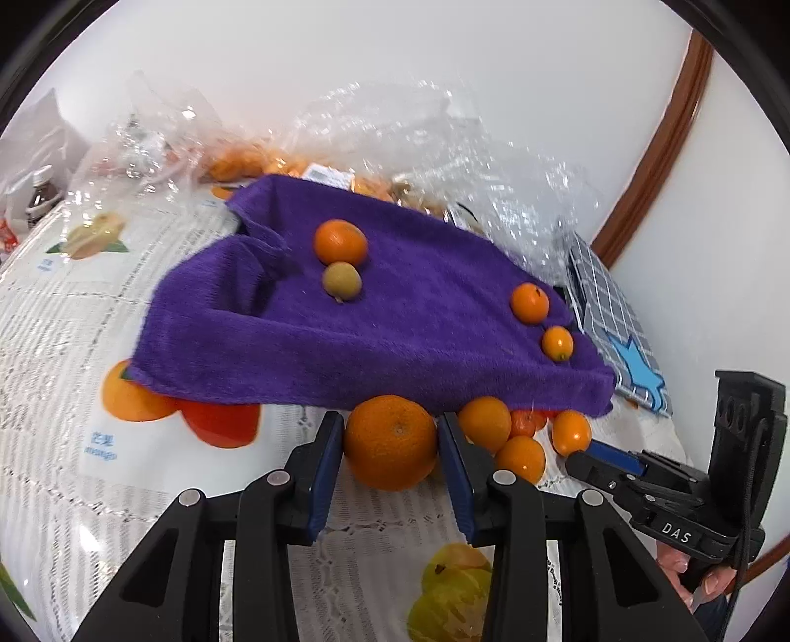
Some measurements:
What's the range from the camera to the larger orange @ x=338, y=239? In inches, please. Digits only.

8

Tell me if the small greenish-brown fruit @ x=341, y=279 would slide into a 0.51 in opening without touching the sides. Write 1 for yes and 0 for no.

0

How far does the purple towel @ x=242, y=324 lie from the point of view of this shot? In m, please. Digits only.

0.12

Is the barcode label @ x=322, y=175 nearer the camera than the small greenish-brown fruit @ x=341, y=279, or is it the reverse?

small greenish-brown fruit

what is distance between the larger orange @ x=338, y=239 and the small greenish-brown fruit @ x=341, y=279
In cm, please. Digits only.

4

